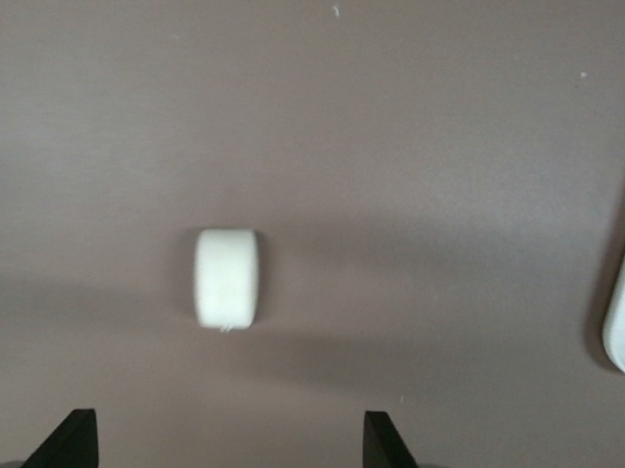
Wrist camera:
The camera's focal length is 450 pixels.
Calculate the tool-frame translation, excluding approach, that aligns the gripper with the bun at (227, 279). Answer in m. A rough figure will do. Left: 0.01 metres and up: 0.05 metres.
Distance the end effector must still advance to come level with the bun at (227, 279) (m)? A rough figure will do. ~0.11 metres.
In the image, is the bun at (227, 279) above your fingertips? Yes.
